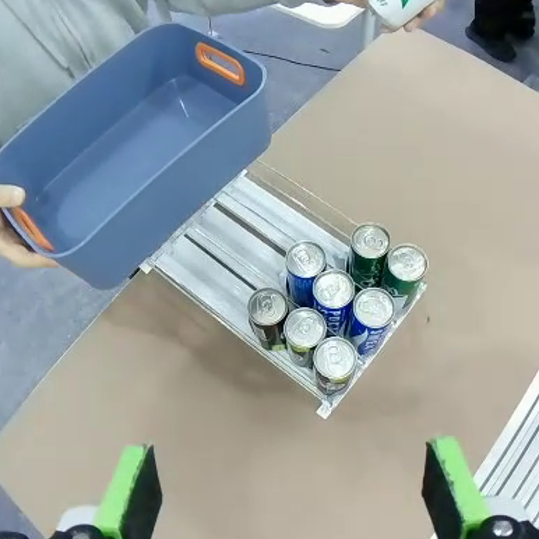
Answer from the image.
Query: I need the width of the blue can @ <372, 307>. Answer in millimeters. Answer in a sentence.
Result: To grasp the blue can @ <372, 307>, the gripper must open about 45 mm.
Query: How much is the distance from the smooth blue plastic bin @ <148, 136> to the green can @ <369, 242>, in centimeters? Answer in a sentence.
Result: Between the smooth blue plastic bin @ <148, 136> and the green can @ <369, 242>, the distance is 32.6 cm.
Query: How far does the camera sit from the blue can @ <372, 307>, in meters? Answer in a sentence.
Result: From the lens, the blue can @ <372, 307> is about 0.597 m away.
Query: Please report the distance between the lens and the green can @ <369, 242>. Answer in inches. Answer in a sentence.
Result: The estimated depth of the green can @ <369, 242> from the camera is 24.8 in.
